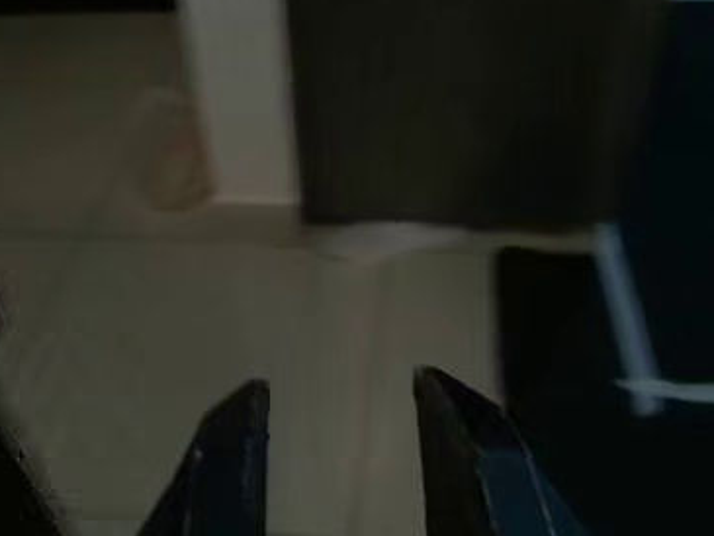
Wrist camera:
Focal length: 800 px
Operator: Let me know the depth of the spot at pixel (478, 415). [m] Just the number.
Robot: 0.092
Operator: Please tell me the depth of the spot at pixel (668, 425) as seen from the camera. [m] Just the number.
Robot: 0.985
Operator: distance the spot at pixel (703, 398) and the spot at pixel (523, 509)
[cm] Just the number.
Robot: 103.0
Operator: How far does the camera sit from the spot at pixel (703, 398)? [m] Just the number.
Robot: 1.014
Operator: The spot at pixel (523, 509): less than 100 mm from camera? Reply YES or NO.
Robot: YES
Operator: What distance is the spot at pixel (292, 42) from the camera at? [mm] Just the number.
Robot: 1073
